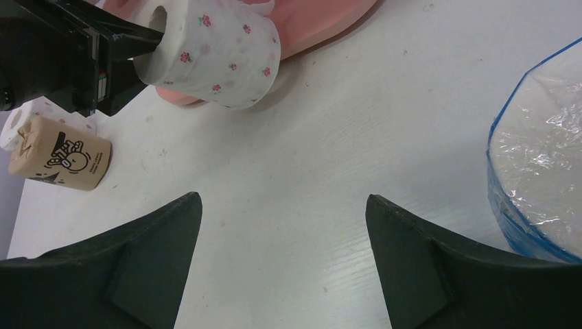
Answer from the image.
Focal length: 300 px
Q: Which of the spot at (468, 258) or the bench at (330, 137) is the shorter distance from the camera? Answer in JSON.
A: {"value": "spot at (468, 258)"}
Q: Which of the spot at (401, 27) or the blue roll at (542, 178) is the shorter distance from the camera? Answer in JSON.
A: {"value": "blue roll at (542, 178)"}
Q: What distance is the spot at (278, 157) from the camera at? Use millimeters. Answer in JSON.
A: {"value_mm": 338}
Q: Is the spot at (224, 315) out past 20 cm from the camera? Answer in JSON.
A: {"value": true}
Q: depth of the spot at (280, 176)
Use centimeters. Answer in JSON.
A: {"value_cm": 32.7}
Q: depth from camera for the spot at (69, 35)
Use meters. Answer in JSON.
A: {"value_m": 0.211}
